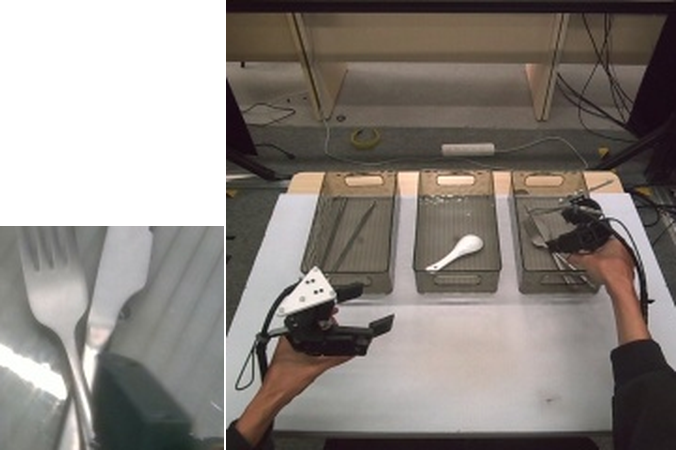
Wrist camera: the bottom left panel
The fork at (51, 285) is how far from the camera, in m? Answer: Close to 0.17 m.
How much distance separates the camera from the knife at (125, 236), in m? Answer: 0.19 m.
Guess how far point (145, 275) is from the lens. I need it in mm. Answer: About 186 mm from the camera.
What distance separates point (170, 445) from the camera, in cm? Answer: Estimated at 8 cm.
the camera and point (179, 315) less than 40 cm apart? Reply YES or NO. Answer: YES
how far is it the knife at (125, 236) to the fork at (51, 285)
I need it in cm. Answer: Best guess: 4 cm.
